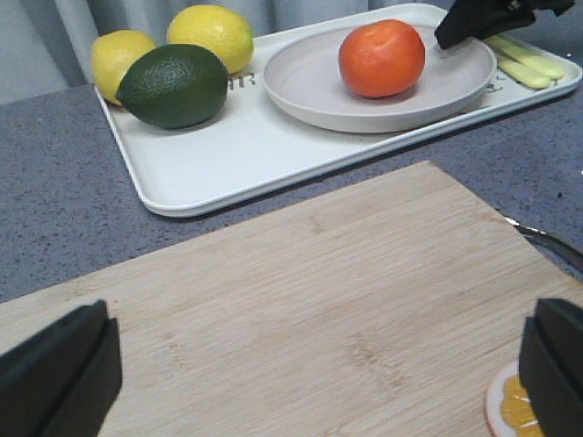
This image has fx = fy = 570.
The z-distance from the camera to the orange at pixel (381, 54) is seventeen inches.
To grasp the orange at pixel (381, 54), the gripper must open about three inches.
